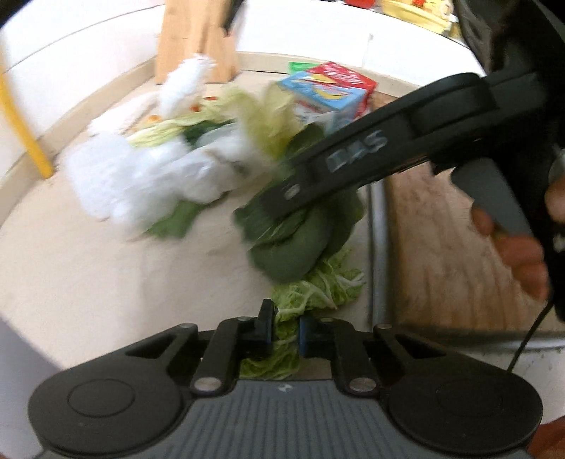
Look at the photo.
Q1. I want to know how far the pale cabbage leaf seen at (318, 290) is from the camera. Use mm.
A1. 152mm

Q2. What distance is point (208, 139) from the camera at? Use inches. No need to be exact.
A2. 8in

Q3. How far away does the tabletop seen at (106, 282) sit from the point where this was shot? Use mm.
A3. 168mm

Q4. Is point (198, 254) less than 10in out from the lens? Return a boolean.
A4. true

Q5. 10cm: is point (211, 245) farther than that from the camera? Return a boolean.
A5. true

